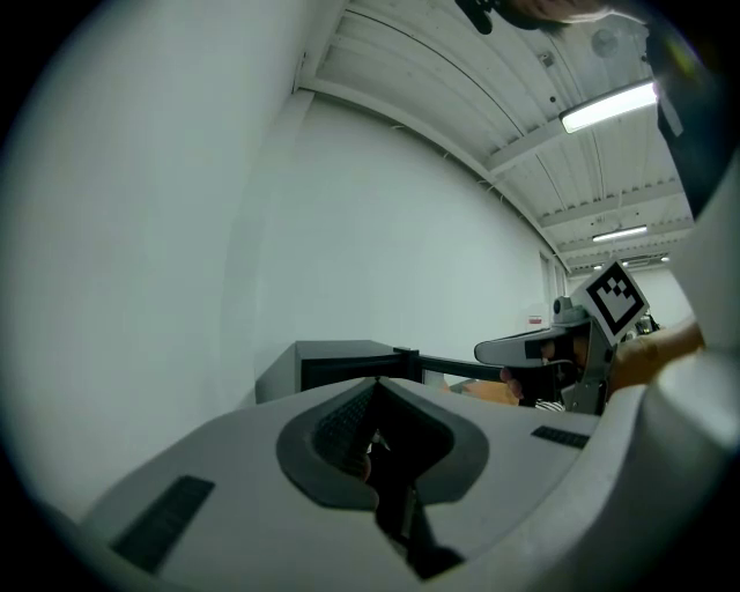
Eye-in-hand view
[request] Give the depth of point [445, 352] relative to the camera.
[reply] Roughly 1154 millimeters.
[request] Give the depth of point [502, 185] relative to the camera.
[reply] Roughly 1612 millimeters.
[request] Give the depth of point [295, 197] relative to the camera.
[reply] Roughly 786 millimeters.
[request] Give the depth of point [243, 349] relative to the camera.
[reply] Roughly 585 millimeters.
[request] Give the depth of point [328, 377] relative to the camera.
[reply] Roughly 466 millimeters.
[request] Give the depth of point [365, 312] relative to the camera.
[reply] Roughly 909 millimeters.
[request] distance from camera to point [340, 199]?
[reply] Roughly 899 millimeters.
